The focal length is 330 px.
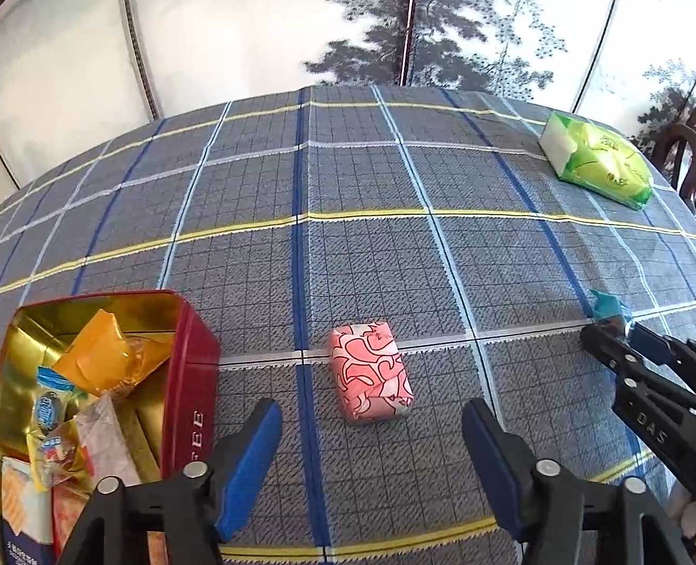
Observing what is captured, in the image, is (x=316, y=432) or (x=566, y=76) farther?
(x=566, y=76)

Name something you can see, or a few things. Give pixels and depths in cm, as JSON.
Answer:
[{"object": "tin", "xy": [185, 362], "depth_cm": 13.5}, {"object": "pink packet", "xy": [371, 378], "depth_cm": 14.6}]

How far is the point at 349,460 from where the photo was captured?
0.15 m

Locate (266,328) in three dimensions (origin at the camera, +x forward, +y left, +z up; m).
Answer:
(0.191, 0.050, -0.027)

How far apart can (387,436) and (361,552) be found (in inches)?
2.51

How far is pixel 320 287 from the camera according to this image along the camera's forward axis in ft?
0.67

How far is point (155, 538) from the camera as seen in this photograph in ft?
0.34

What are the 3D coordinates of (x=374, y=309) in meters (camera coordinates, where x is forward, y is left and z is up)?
(0.198, -0.016, -0.016)

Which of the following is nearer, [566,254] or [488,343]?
[488,343]

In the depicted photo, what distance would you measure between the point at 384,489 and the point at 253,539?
74 millimetres

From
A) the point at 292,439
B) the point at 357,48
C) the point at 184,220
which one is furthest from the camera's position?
the point at 357,48

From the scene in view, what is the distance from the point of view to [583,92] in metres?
0.56

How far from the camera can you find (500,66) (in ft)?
1.69

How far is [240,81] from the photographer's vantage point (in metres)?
0.51

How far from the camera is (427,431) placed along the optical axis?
0.15 meters

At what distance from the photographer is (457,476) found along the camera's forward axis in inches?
5.46

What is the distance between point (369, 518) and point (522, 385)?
11.6 centimetres

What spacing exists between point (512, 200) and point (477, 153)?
7.9cm
